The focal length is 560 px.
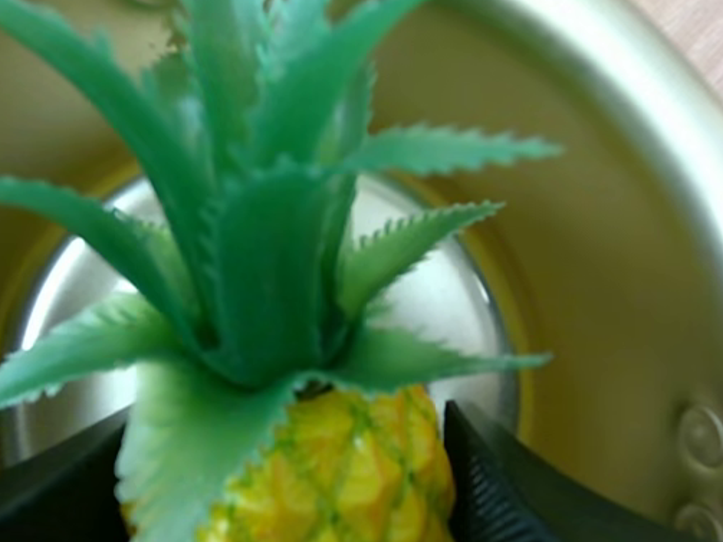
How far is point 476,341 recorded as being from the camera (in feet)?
0.463

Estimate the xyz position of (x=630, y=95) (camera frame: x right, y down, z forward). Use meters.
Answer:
(0.036, -0.024, 0.074)

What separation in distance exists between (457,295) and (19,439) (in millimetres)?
116

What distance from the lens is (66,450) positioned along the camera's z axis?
8.9 cm

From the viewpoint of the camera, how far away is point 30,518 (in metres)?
0.073

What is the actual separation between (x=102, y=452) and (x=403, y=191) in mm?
91

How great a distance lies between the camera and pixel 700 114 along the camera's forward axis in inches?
2.85

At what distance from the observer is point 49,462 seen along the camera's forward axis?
8.5cm

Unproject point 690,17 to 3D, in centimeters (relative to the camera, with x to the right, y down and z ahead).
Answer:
(9.0, -7.0, 15.0)

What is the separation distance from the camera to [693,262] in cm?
7.8

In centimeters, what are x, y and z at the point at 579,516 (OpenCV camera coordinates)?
(2.7, 3.0, 6.7)

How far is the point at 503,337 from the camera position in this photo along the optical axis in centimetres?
14.1

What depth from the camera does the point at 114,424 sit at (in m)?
0.100

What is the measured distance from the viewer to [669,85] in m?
0.072
